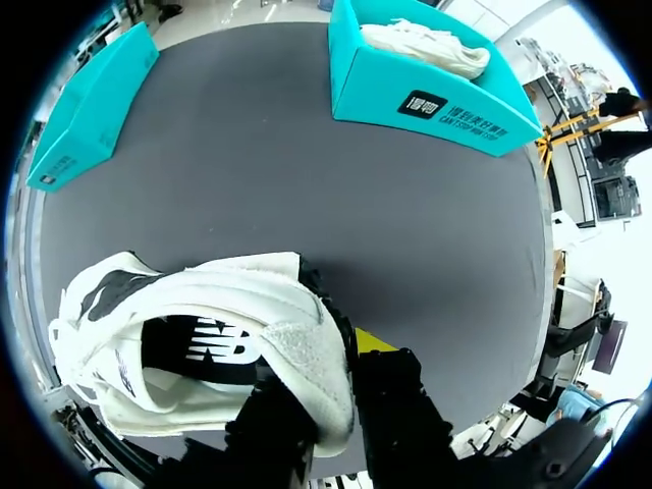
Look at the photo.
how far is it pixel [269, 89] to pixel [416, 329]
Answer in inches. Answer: Approx. 17.0 in.
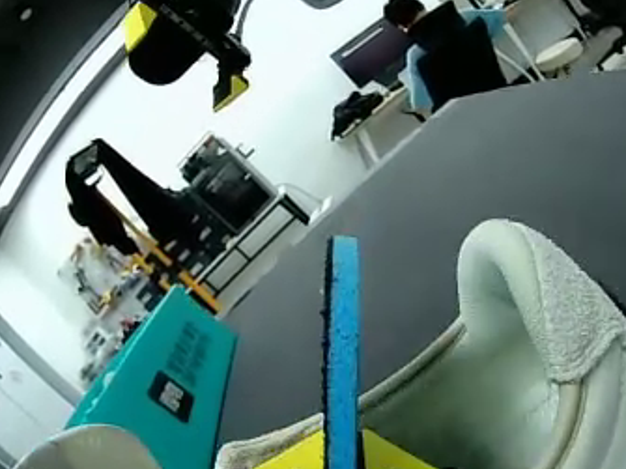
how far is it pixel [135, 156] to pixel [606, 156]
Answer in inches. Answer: Approx. 127.3 in.
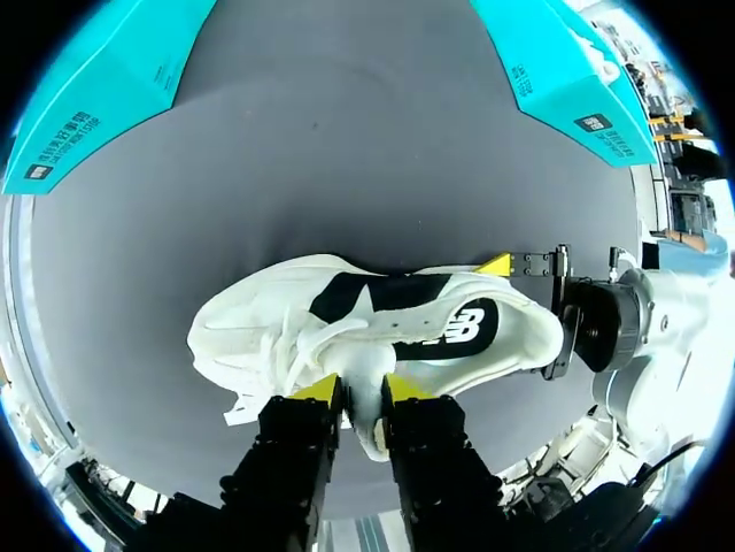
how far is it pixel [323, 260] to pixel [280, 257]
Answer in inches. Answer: Approx. 1.5 in.
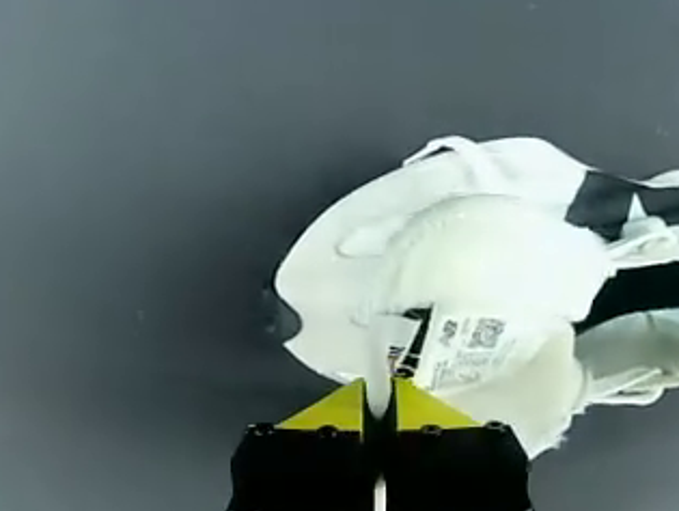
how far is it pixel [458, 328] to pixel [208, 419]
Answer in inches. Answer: Approx. 6.8 in.
